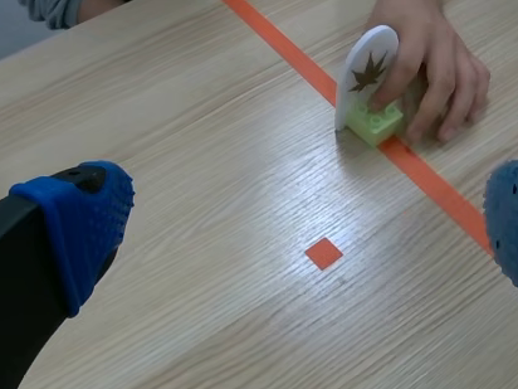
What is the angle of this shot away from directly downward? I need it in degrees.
33
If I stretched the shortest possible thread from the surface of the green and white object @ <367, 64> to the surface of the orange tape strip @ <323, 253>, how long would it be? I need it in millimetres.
86
